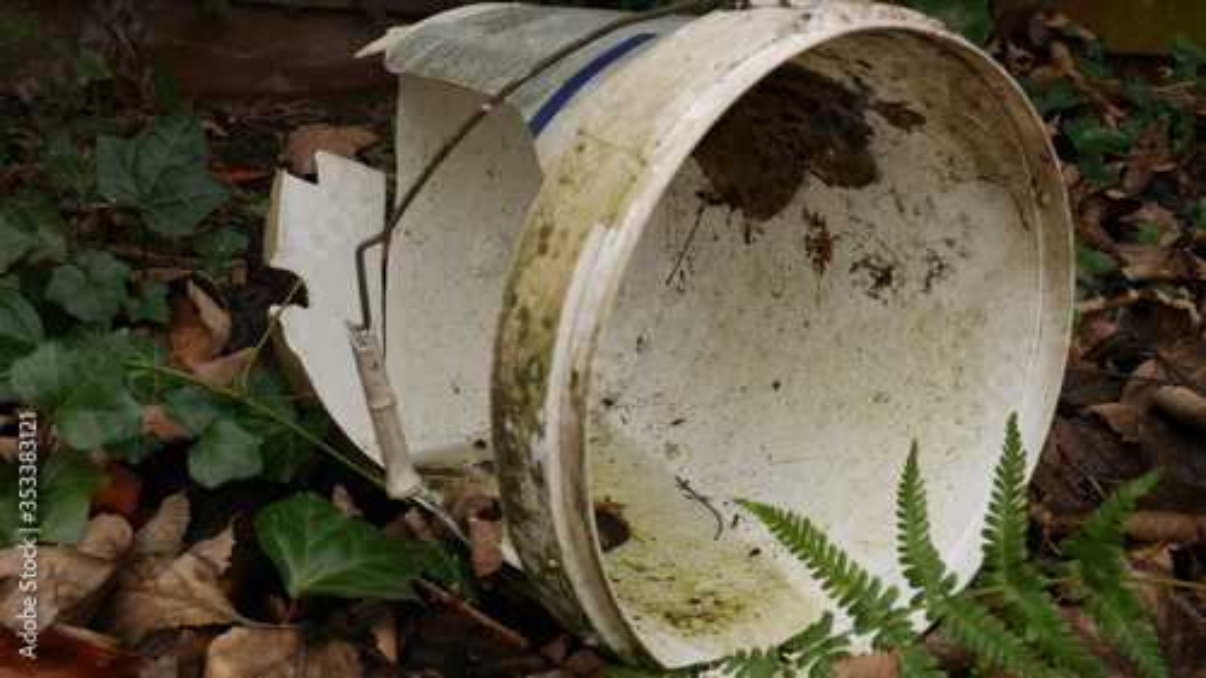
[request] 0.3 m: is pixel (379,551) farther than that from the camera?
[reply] Yes
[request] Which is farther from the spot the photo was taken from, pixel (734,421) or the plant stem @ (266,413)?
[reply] Of pixel (734,421) and the plant stem @ (266,413), the one with the larger depth is pixel (734,421).
